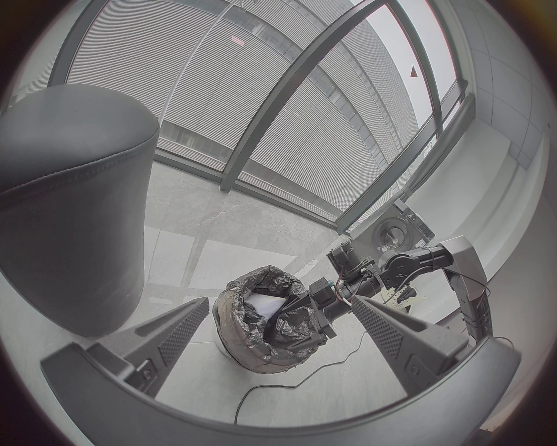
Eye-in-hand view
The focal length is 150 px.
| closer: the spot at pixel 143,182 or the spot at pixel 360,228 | the spot at pixel 143,182 |
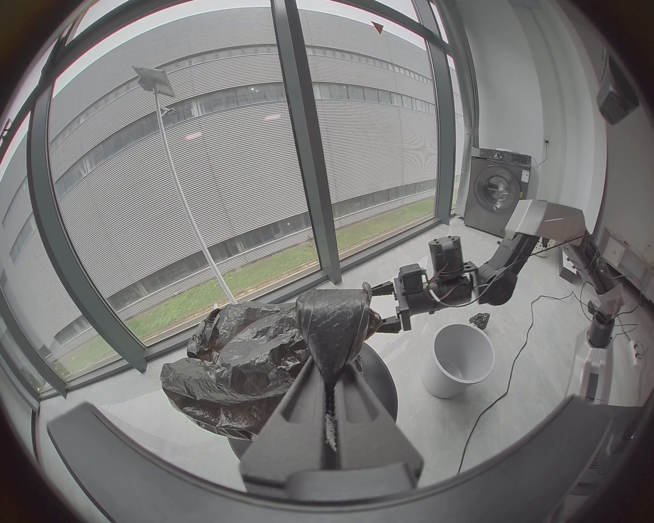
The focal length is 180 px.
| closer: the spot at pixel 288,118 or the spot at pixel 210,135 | the spot at pixel 210,135 |
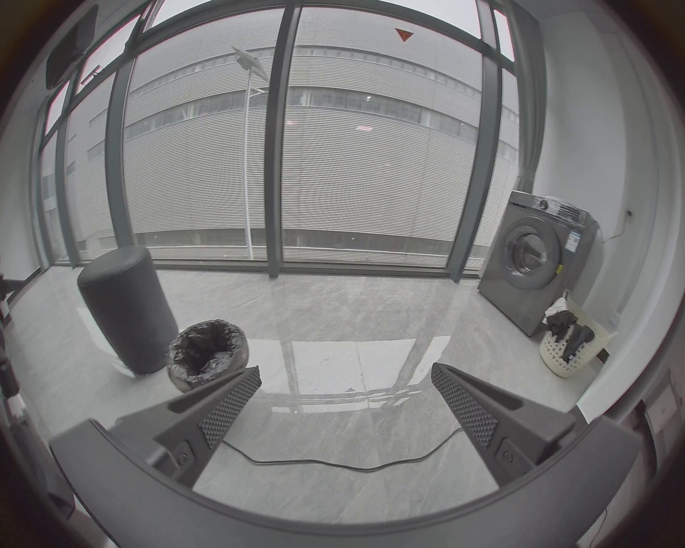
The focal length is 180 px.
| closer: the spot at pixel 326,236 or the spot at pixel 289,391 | the spot at pixel 289,391 |
